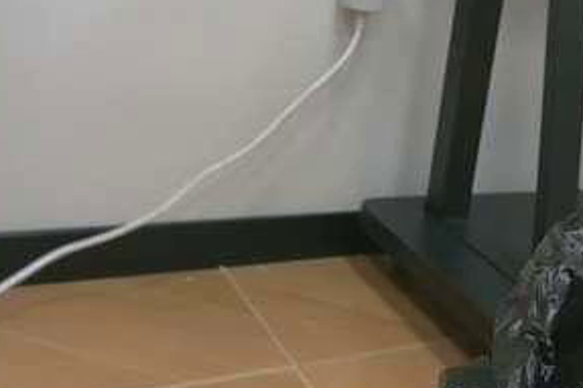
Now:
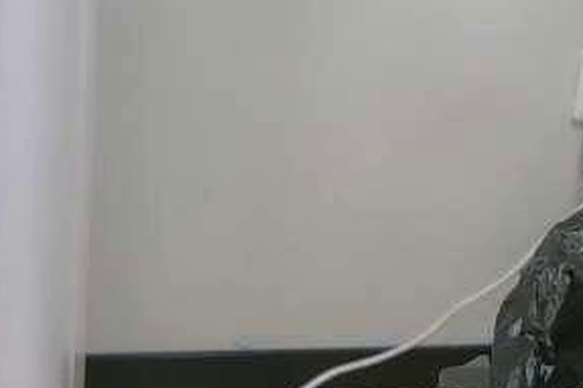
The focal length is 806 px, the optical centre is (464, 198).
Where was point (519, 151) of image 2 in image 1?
[263, 6]
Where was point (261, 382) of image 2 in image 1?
out of view
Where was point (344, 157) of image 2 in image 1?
[51, 10]
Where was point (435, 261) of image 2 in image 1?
[176, 128]
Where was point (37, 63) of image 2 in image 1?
out of view
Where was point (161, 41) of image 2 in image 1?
out of view
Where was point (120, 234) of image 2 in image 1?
out of view
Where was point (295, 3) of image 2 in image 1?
out of view
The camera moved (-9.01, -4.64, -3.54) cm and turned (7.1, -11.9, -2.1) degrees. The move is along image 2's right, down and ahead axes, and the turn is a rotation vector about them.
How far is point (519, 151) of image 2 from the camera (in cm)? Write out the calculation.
Match in image 1: (263, 6)
Lens distortion: small
Without the rotation = (263, 6) rotated by (-7.1, 11.9, 2.1) degrees = (442, 109)
Shift in x = 442 − 519 = -77 px
Pixels from centre = 442 − 464 = -22 px
Depth = (focal length × move right − pixels from centre × move ahead) / shift = (806 × (-9.01) − (-22) × (-3.54)) / (-77) = (-7262.06 − 77.88) / (-77) = -7339.94 / (-77) = 95.3 cm
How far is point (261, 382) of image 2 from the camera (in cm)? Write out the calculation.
Match in image 1: out of view, so can't triangulate
Depth ≈ 89.8 cm
